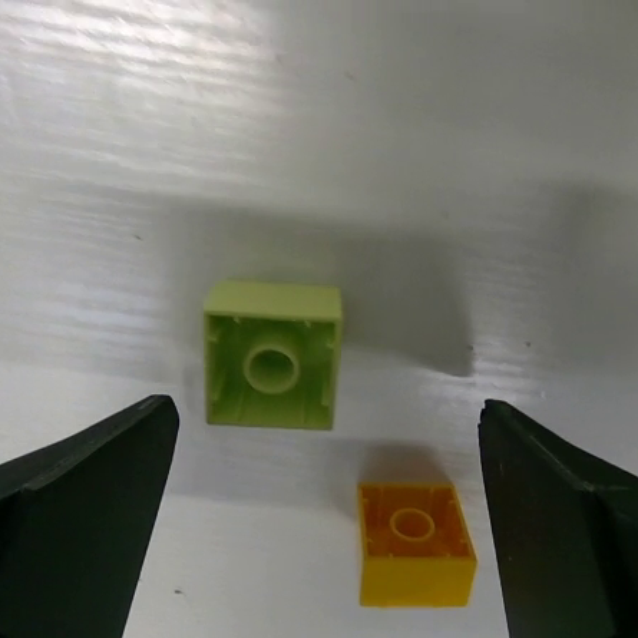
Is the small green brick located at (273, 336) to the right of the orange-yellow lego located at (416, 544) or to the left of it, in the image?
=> Left
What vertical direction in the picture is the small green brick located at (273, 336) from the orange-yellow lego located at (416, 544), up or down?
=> Up
